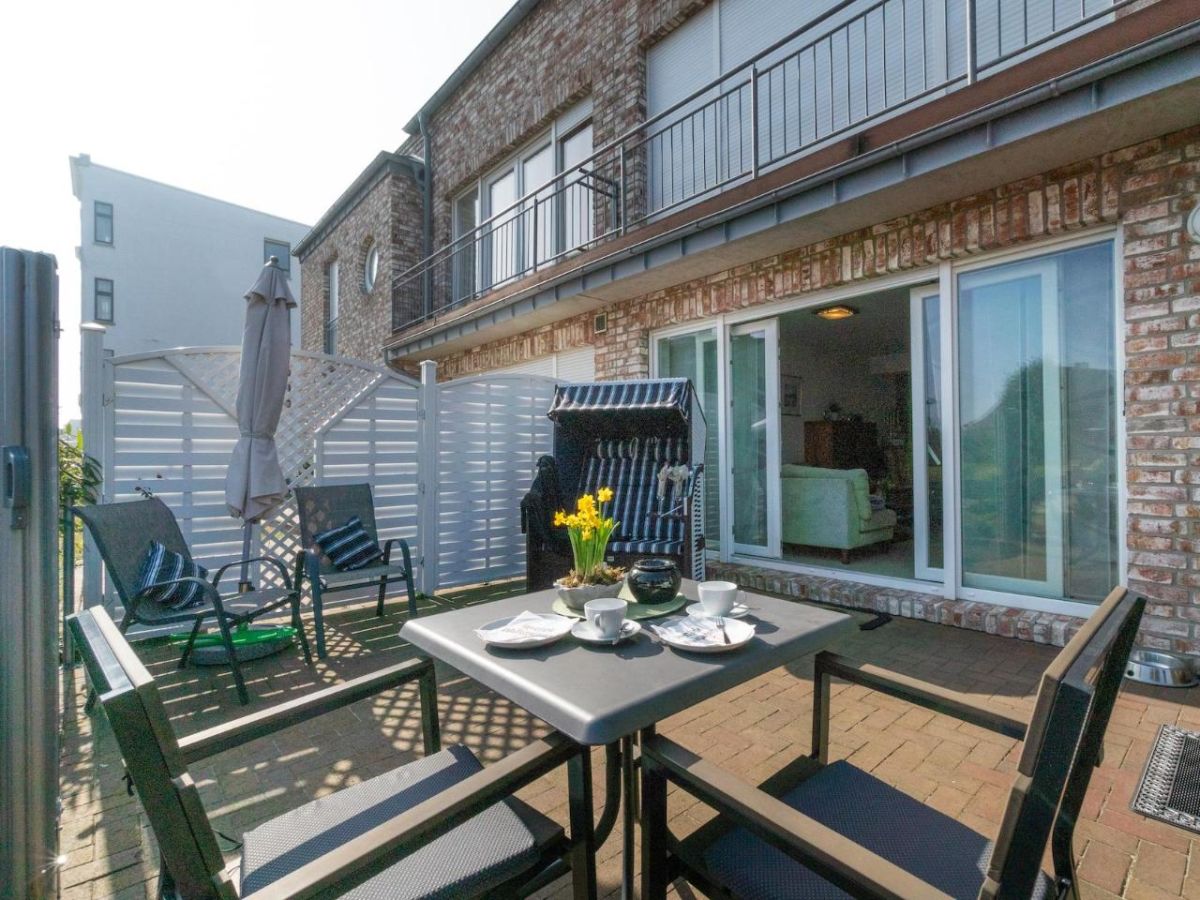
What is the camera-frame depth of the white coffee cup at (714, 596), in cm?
170.9
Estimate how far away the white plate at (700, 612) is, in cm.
175.6
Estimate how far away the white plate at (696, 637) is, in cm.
152.7
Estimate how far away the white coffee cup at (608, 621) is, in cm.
151.7
